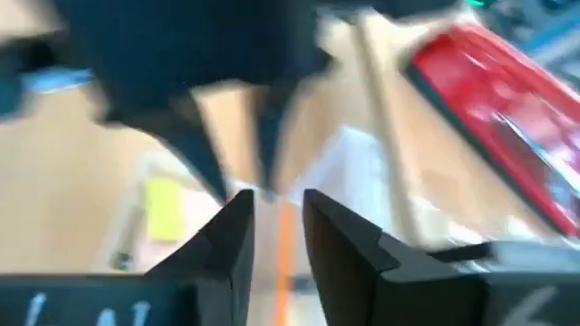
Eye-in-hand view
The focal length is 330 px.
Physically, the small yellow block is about 0.05 meters in length.
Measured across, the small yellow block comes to 0.03 meters.
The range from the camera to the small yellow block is 0.26 meters.
